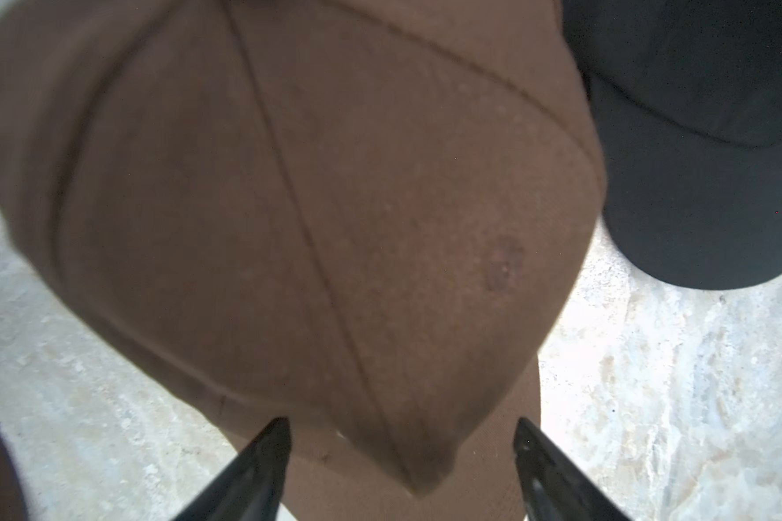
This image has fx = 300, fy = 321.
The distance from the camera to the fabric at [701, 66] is 0.15 meters.
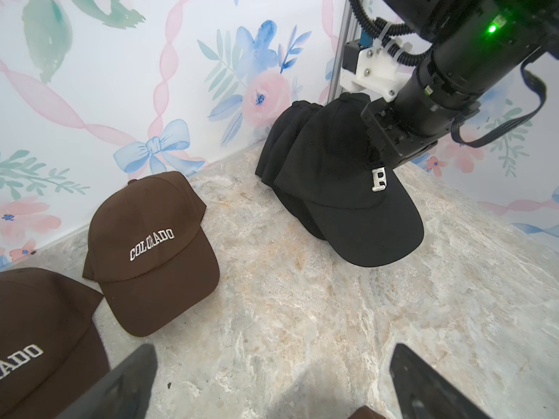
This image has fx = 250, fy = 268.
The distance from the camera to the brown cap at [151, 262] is 0.35 meters.
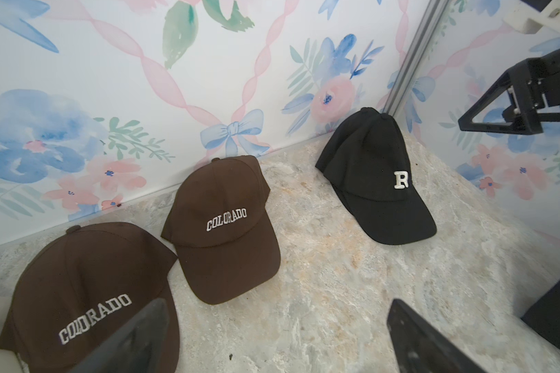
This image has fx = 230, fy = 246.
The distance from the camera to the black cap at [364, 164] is 0.45 meters.
